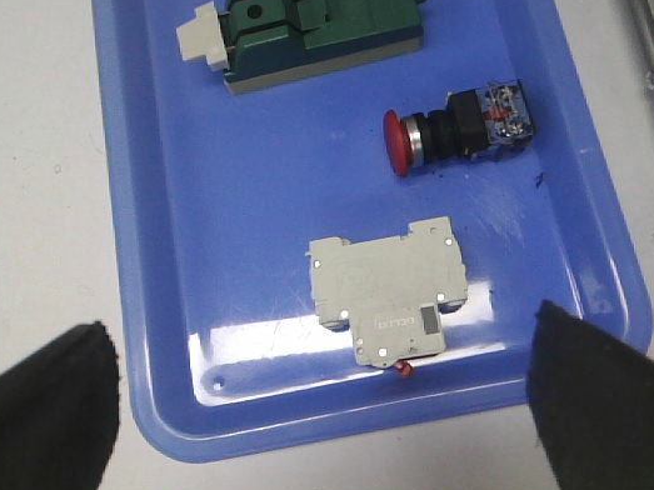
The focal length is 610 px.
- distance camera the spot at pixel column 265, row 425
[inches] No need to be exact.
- Approximately 12 inches
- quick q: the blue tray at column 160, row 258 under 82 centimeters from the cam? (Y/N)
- Y
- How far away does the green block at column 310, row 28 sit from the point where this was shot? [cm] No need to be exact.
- Approximately 35 centimeters
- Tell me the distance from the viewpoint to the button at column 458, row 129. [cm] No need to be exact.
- Approximately 33 centimeters
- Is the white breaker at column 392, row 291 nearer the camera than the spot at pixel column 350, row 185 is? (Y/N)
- Y
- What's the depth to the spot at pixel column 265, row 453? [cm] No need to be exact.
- Approximately 34 centimeters
